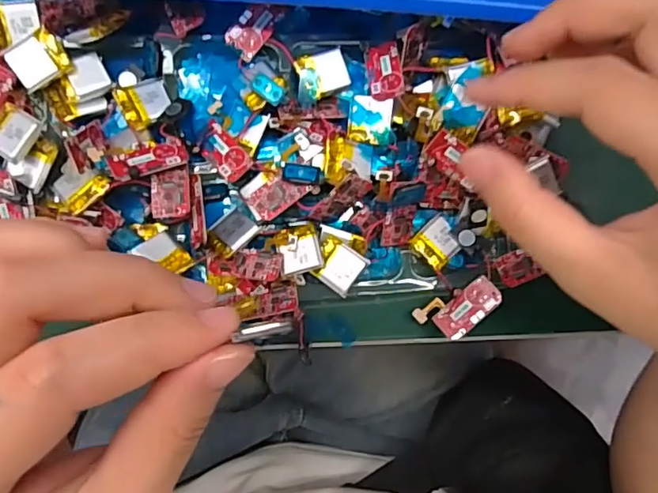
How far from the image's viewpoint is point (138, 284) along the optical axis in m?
0.131

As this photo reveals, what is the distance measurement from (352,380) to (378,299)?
0.495 ft

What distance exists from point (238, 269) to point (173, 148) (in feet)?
0.178

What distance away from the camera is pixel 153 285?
0.436ft

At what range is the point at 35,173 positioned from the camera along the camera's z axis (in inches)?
8.43

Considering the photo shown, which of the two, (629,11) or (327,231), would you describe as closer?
(629,11)

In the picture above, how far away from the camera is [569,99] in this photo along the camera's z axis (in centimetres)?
15.9

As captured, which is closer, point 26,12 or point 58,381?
point 58,381

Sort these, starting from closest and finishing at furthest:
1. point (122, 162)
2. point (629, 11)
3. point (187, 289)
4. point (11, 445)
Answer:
point (11, 445) < point (187, 289) < point (629, 11) < point (122, 162)

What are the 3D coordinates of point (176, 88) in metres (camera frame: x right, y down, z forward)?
(-0.065, -0.067, 0.235)

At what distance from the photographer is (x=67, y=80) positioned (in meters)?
0.220

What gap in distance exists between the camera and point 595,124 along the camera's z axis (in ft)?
0.516

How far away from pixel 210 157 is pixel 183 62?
4.2cm

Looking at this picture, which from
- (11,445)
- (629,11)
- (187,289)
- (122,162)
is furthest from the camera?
(122,162)

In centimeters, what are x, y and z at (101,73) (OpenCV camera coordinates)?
(-9.2, -7.1, 22.3)

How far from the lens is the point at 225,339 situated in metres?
0.129

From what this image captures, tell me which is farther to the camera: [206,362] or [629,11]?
[629,11]

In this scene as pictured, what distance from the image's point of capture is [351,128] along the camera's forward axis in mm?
234

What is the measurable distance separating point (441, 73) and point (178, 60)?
112mm

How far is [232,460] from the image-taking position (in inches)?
14.09

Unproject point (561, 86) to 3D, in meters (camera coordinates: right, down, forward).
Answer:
(0.067, -0.046, 0.159)

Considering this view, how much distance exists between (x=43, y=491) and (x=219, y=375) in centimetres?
5.0

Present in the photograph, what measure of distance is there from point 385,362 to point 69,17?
10.65 inches
